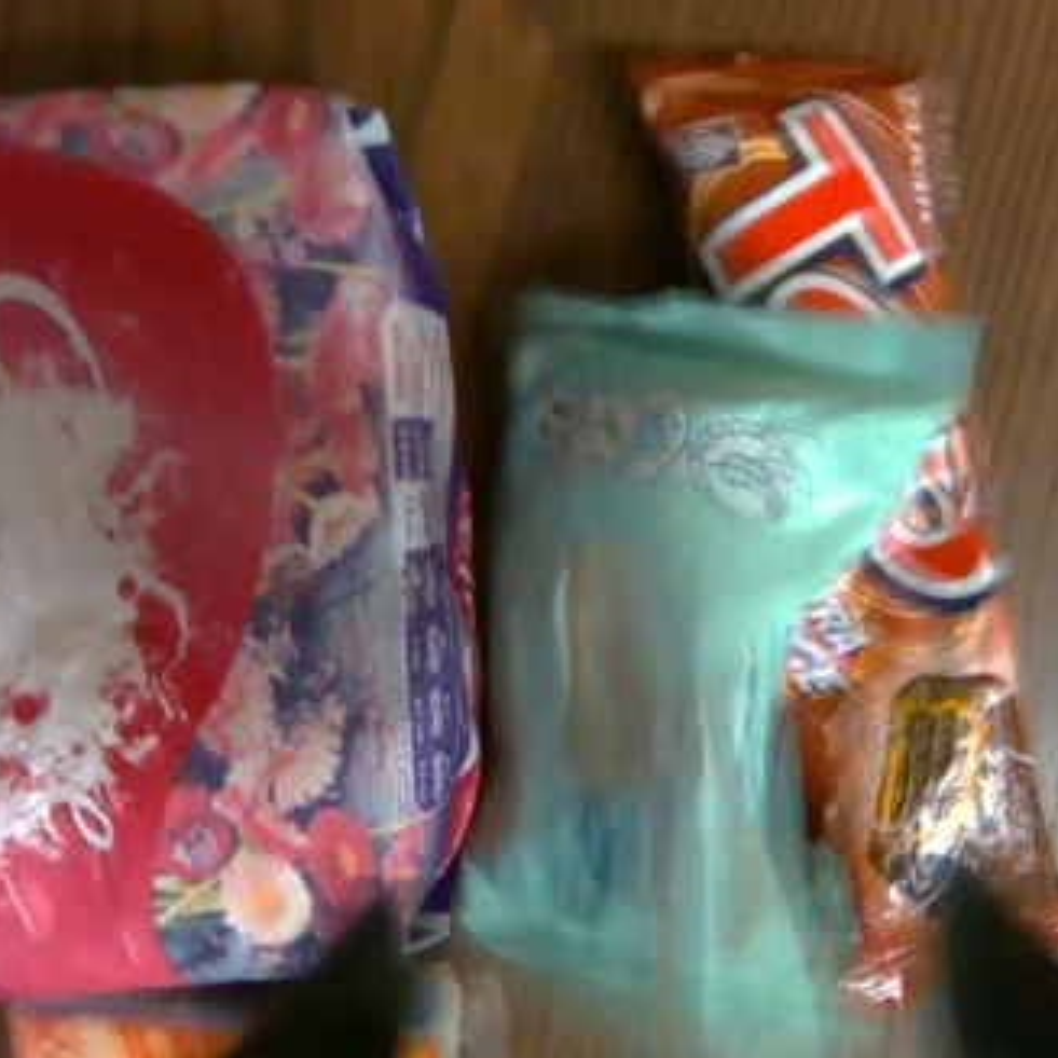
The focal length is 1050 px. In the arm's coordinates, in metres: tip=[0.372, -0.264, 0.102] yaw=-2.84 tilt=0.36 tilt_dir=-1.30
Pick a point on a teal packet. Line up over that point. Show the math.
Teal packet: at (706, 648)
Where the gripper would land: (643, 759)
Offset right in the picture ≈ 0.009 m
Offset up in the picture ≈ 0.019 m
Picture right, in the arm's axes = (cos(yaw), sin(yaw)) = (cos(-2.84), sin(-2.84)) = (-0.955, -0.297)
Picture up, in the arm's axes = (-sin(yaw), cos(yaw)) = (0.297, -0.955)
Move = offset right × picture right + offset up × picture up = 0.009 × (-0.955, -0.297) + 0.019 × (0.297, -0.955) = (-0.003, -0.021) m
New position = tip + move = (0.372, -0.264) + (-0.003, -0.021) = (0.369, -0.285) m
Length of the move = √((-0.003)² + (-0.021)²) = 0.021 m
Lined up already (within 0.02 m)? 0.021 ≥ 0.02, so no
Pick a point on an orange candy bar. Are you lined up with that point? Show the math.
Orange candy bar: at (826, 195)
Where the gripper would land: (643, 759)
Offset right in the picture ≈ 0.029 m
Offset up in the picture ≈ 0.094 m
Picture right, in the arm's axes = (cos(yaw), sin(yaw)) = (cos(-2.84), sin(-2.84)) = (-0.955, -0.297)
Picture up, in the arm's axes = (-sin(yaw), cos(yaw)) = (0.297, -0.955)
Move = offset right × picture right + offset up × picture up = 0.029 × (-0.955, -0.297) + 0.094 × (0.297, -0.955) = (0.000, -0.098) m
New position = tip + move = (0.372, -0.264) + (0.000, -0.098) = (0.372, -0.362) m
Length of the move = √(0.000² + (-0.098)²) = 0.098 m
Lined up (within 0.02 m)? 0.098 ≥ 0.02, so no
